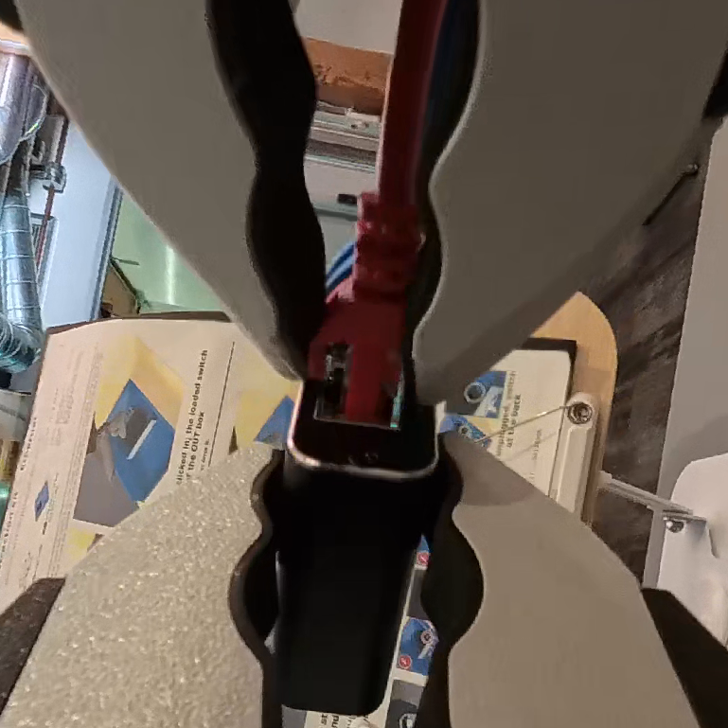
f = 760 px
What's the distance from my viewpoint to the spot at <249, 504>? (Unit: centimetres) Roughly is fine. Reply in plain English. Seen from the camera, the spot at <249, 504> lies at a depth of 11 centimeters.
distance from camera to the spot at <54, 68>? (Unit: centimetres) Roughly is fine. Reply in plain English. The distance from the camera to the spot at <54, 68> is 8 centimeters.
For this image, determine the depth of the spot at <63, 562>. (Unit: centimetres) Roughly is fine. Reply in plain English. Seen from the camera, the spot at <63, 562> lies at a depth of 49 centimeters.
Which is the more faraway one, the spot at <56, 393> or the spot at <567, 62>? Reply in plain English. Looking at the spot at <56, 393> and the spot at <567, 62>, the one further back is the spot at <56, 393>.
Distance from camera: which is greater, the spot at <168, 451> or the spot at <477, 236>? Reply in plain English. Out of the spot at <168, 451> and the spot at <477, 236>, the one further from the camera is the spot at <168, 451>.
Measure the straight-line distance from the spot at <56, 393> to the spot at <168, 451>. (Unit: centimetres) Roughly is fine. Reply in plain English. distance from the spot at <56, 393> to the spot at <168, 451> is roughly 15 centimeters
